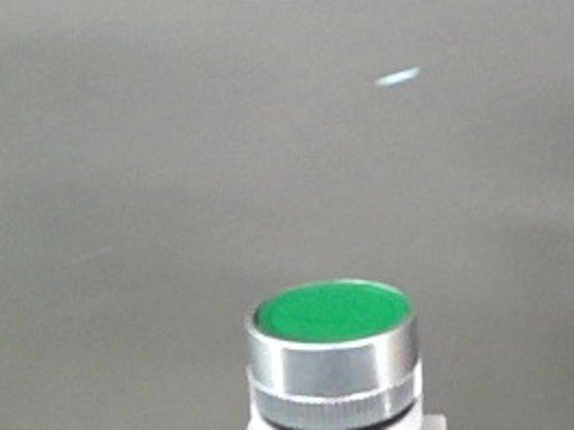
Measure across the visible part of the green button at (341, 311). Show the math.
Physical size ≈ 2.4 cm
Endpoints: (257, 311), (409, 311)
Size in pixels = 409 − 257 = 152 px
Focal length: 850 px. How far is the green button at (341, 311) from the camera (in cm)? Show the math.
Depth = focal length × physical size / size in pixels = 850 × 2.4 / 152 = 13.4 cm
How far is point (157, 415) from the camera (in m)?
0.325
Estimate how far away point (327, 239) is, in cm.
28.7
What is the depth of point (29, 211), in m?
0.302
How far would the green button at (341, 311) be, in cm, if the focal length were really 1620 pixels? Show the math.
Depth = focal length × physical size / size in pixels = 1620 × 2.4 / 152 = 25.6 cm
